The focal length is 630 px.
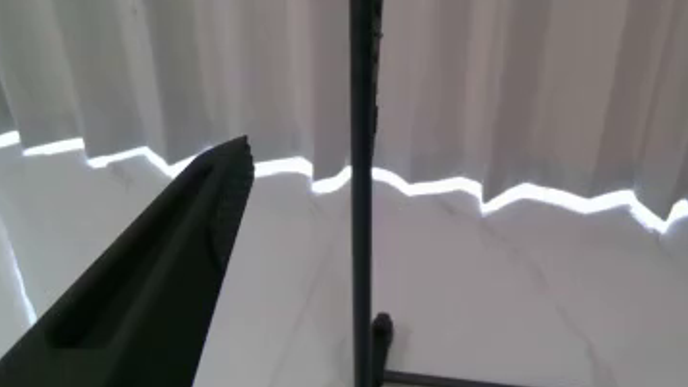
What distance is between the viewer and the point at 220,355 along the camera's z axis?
107.3 cm

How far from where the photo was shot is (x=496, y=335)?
1095 mm

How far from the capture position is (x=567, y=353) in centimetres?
105.8

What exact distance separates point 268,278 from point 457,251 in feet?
1.272

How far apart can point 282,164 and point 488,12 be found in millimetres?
627

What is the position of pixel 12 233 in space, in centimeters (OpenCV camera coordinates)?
(-65.5, 8.0, 136.9)

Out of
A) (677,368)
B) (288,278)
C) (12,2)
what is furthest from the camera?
(12,2)

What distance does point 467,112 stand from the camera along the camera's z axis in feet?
4.832

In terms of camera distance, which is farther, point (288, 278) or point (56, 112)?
point (56, 112)

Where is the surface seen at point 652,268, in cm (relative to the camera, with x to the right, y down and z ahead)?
(65.0, 16.1, 124.6)

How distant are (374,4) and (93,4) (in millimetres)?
1054

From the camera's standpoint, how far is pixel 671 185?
4.535 feet

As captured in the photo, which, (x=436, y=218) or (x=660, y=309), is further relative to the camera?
(x=436, y=218)

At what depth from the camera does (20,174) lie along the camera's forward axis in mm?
1569

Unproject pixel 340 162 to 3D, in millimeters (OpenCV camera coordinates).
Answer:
(-4, -77, 1570)

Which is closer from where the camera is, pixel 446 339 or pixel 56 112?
pixel 446 339

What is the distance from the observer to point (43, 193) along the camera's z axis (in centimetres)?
149.6

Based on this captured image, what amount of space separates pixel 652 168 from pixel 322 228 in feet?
2.558

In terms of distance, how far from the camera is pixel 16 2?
4.931 ft

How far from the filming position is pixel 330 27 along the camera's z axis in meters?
1.410

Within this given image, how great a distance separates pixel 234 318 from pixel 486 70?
748mm

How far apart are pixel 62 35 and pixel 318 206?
70.5 centimetres

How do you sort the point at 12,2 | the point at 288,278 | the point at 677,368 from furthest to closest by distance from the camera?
the point at 12,2
the point at 288,278
the point at 677,368
